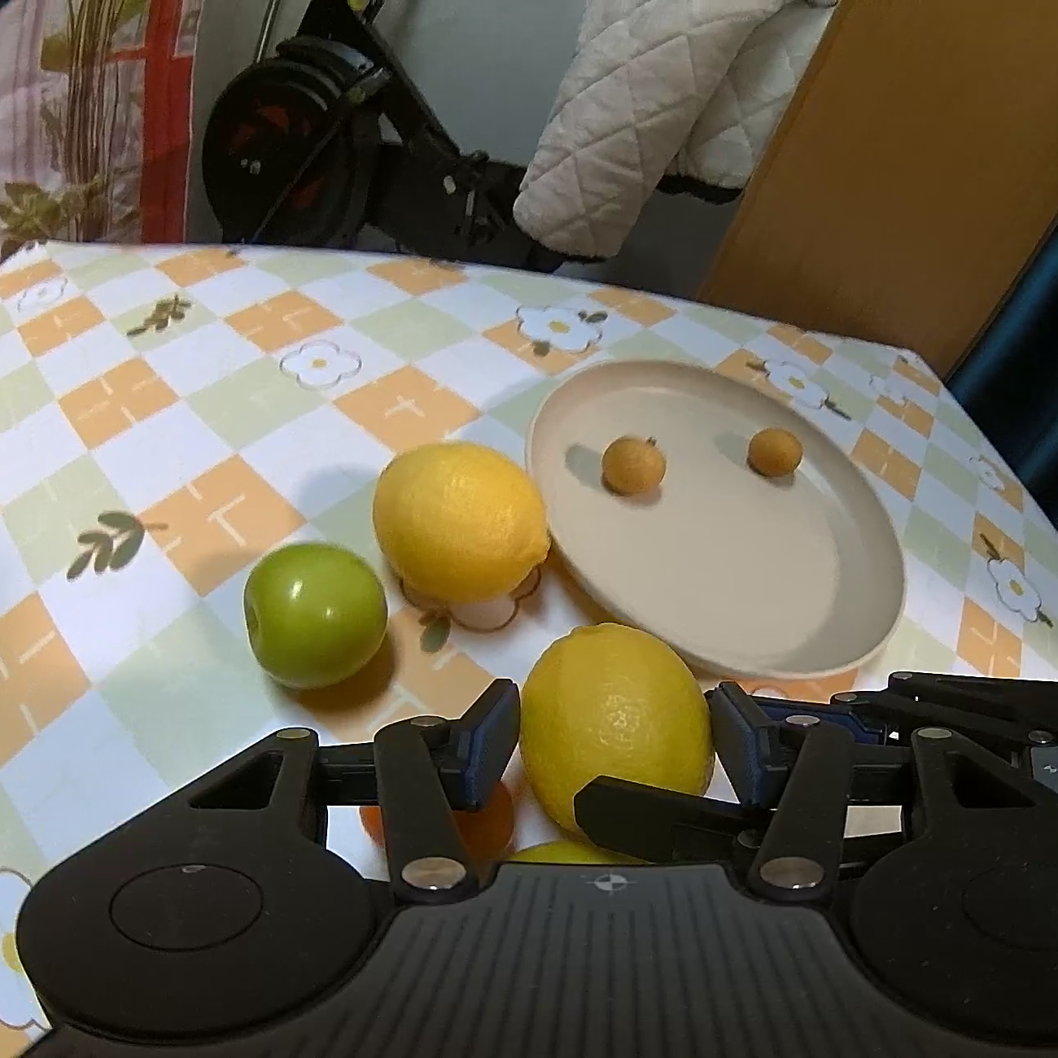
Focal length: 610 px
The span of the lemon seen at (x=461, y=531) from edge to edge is 5.8 centimetres.
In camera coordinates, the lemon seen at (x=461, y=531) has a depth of 18.8 centimetres.
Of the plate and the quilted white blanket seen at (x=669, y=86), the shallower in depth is the plate.
